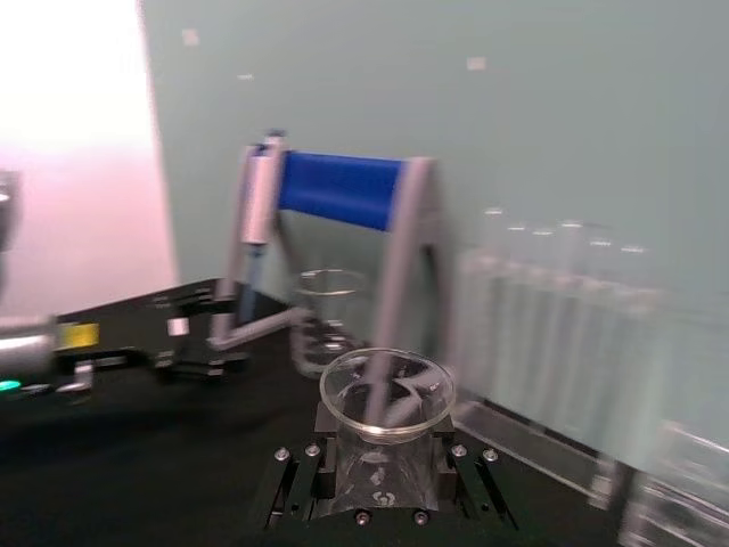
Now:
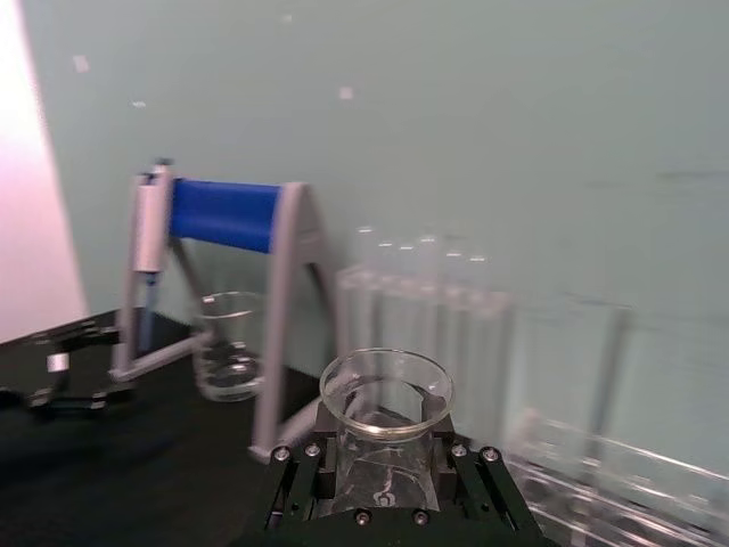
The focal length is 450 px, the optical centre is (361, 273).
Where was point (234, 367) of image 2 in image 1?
[328, 345]
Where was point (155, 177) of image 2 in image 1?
[267, 148]
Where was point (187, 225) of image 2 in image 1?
[298, 198]
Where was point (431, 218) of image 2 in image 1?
[565, 202]
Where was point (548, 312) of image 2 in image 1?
[705, 315]
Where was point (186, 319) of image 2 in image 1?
[279, 293]
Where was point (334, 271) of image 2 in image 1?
[454, 254]
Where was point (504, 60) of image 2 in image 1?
[685, 20]
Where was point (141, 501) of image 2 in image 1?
[249, 471]
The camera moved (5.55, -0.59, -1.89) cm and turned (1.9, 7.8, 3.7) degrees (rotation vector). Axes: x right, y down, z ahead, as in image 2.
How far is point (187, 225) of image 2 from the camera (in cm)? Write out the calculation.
In image 1: (298, 198)
Lens distortion: small
Corrected for the turn = (298, 198) rotated by (-1.9, -7.8, -3.7) degrees = (230, 218)
Disparity in x = 230 - 187 = 43 px
Pixels from centre = 230 - 361 = -131 px
Depth = (focal length * move right - pixels from centre * move ahead) / disparity = (450 * 5.55 - (-131) * (-1.89)) / 43 = (2497.5 - 247.59) / 43 = 2249.91 / 43 = 52.3 cm
